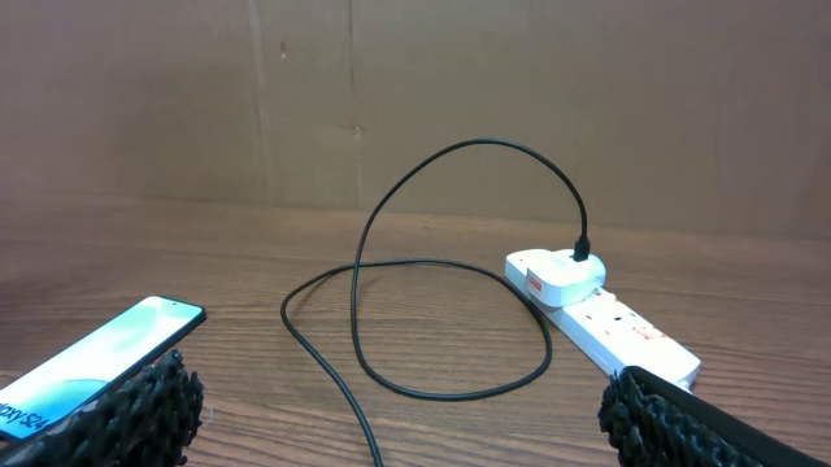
**Question:** how far in front of the tool tip is the phone, along the approach
Use cm. Number only.
**Answer:** 19.9

**Question:** In image terms, is the phone left of the end effector?
**Answer:** Yes

